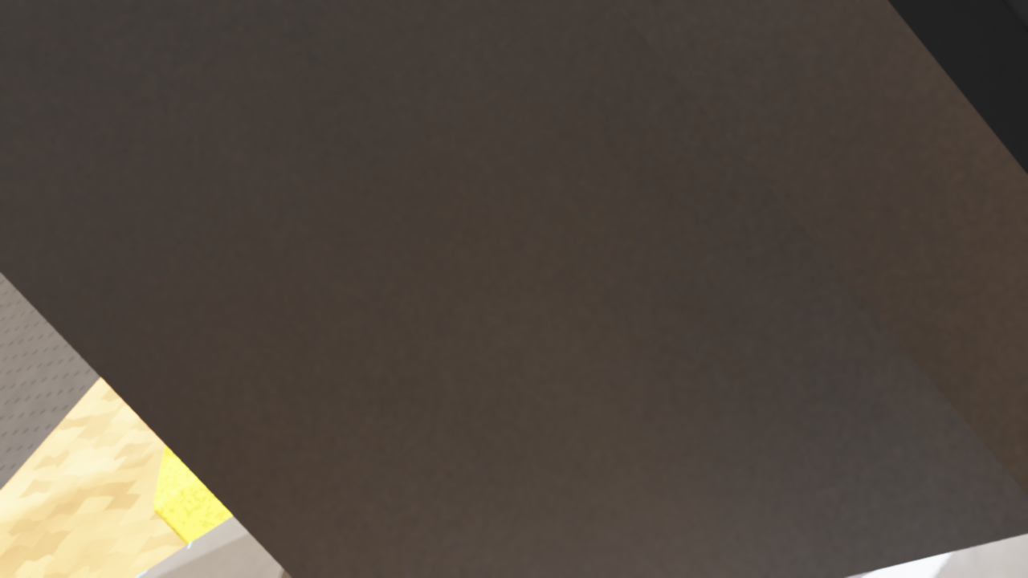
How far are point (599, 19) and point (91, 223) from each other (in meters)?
0.187

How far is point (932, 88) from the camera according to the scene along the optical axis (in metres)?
0.584

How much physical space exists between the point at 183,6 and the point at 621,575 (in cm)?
18.4

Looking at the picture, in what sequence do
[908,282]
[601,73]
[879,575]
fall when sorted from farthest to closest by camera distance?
[879,575] → [601,73] → [908,282]

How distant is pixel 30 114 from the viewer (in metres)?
0.768

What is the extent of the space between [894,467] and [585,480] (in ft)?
0.294

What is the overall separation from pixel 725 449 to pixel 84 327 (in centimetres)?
18.7

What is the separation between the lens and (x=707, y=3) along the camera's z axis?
596 millimetres

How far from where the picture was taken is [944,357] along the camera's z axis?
0.633 m

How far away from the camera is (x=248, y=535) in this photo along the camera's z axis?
1.234 meters

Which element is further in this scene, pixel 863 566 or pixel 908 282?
pixel 863 566

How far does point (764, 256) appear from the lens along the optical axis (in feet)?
2.227

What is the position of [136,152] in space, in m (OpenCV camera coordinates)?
(-0.091, -0.033, 0.758)

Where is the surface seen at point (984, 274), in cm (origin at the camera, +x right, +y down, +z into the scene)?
(9.1, -0.3, 61.2)

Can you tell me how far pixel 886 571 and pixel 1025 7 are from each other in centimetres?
34.4

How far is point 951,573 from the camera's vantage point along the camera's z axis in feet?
2.905

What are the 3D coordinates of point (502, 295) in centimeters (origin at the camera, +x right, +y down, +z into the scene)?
(-0.3, 0.2, 73.0)

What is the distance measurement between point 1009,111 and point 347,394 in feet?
0.809

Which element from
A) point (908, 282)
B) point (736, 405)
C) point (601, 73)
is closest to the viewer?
point (908, 282)

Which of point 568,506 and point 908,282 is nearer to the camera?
point 908,282

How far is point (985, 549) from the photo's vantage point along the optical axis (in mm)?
883

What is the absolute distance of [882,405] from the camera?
0.694 m
